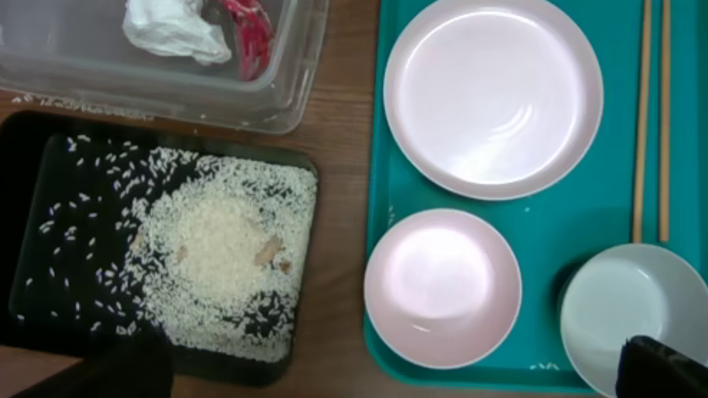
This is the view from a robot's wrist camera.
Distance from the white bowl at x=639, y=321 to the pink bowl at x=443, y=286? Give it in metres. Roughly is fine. 0.17 m.
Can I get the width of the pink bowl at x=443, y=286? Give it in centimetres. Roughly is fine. 12 cm.
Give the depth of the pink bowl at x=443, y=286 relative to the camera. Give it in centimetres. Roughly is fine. 39 cm.
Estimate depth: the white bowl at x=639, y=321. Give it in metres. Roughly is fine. 0.39 m.
